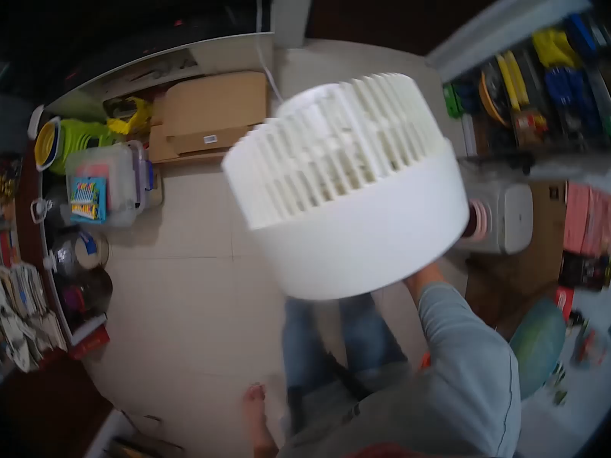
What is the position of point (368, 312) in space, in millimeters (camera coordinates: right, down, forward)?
(194, 260, 677)

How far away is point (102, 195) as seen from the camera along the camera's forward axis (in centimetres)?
64.3

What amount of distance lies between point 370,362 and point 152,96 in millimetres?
1265

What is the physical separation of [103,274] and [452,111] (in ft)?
7.297

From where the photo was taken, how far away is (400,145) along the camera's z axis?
14.2cm

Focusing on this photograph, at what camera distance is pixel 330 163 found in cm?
14.5

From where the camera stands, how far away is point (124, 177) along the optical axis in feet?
2.233

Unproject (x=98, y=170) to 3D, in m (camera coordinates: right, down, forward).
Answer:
(-0.808, -0.217, 0.625)

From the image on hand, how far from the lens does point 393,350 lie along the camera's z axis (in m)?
0.493

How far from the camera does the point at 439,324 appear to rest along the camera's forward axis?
0.227 meters

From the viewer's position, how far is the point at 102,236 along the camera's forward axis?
0.904 metres

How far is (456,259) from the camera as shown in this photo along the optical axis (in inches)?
55.72

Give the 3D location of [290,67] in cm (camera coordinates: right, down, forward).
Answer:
(-7.5, -82.2, 99.4)

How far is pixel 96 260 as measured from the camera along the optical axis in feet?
2.932

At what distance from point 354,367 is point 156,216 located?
3.674 feet

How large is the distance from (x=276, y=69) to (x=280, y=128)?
110.0 centimetres
